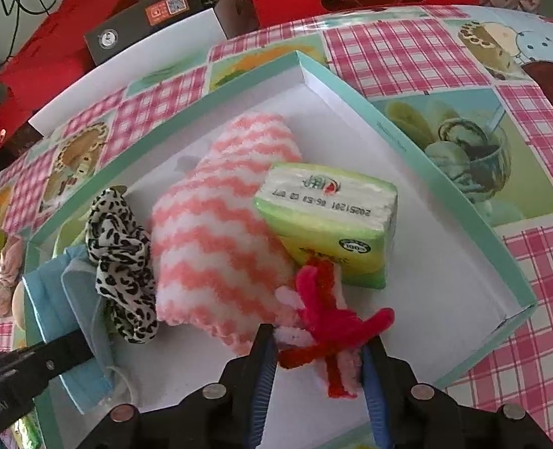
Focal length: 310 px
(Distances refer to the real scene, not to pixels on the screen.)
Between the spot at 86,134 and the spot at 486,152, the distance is 17 in.
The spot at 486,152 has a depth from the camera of 6 in.
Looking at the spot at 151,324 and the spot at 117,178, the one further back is the spot at 117,178.
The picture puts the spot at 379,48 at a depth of 9 in.
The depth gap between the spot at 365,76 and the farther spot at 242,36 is 4 in.
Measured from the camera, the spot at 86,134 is 13 in away.
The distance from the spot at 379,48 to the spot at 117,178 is 10 in.
